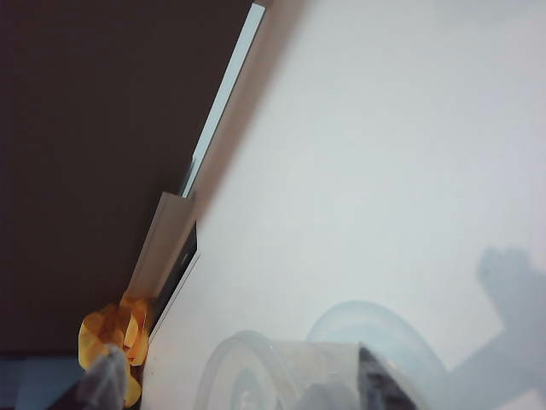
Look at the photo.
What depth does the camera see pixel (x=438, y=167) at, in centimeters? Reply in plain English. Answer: Relative to the camera, pixel (x=438, y=167) sits at a depth of 19.9 cm.
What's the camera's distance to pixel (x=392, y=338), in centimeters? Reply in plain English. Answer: Looking through the camera, pixel (x=392, y=338) is about 20.9 cm away.
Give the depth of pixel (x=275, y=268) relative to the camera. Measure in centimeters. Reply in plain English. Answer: From the lens, pixel (x=275, y=268) is about 34.6 cm away.
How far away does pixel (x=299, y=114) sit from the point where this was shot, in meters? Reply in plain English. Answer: Looking through the camera, pixel (x=299, y=114) is about 0.349 m away.
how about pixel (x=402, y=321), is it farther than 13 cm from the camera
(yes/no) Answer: Yes.
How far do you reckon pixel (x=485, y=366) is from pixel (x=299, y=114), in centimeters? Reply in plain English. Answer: The Euclidean distance from pixel (x=485, y=366) to pixel (x=299, y=114) measures 24.7 cm.
